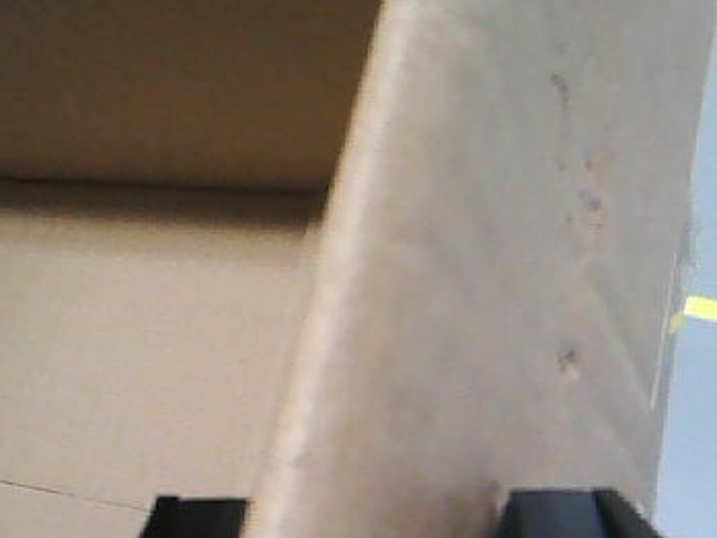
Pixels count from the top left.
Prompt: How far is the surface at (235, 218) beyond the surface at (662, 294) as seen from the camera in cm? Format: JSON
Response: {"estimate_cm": 14.4}

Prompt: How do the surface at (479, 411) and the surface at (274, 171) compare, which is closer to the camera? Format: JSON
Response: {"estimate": "surface at (479, 411)"}

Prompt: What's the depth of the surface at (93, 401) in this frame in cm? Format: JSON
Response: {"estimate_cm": 36.7}

